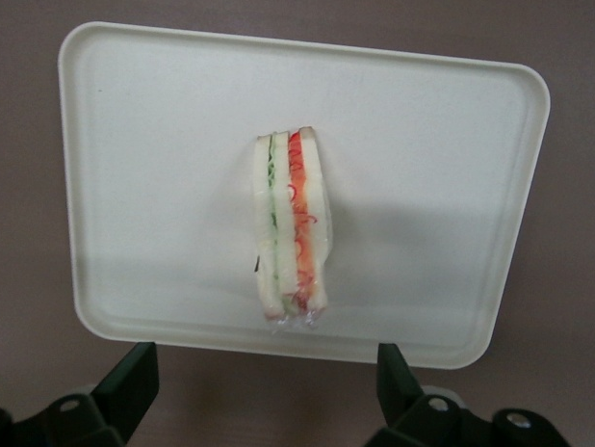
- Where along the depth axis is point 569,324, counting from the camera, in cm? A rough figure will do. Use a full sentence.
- The camera is separated from point 569,324 by 34 centimetres.
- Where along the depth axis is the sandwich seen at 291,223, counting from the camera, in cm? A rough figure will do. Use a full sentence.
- The camera is separated from the sandwich seen at 291,223 by 25 centimetres.
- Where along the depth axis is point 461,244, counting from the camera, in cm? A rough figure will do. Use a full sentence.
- The camera is separated from point 461,244 by 32 centimetres.
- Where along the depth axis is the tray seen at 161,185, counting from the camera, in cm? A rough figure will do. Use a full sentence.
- The camera is separated from the tray seen at 161,185 by 31 centimetres.
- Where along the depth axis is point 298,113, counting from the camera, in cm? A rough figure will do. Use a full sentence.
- The camera is separated from point 298,113 by 30 centimetres.
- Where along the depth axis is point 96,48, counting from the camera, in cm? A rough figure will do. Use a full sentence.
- The camera is separated from point 96,48 by 29 centimetres.
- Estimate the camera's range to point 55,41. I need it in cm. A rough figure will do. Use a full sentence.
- The photo places point 55,41 at a depth of 29 centimetres.
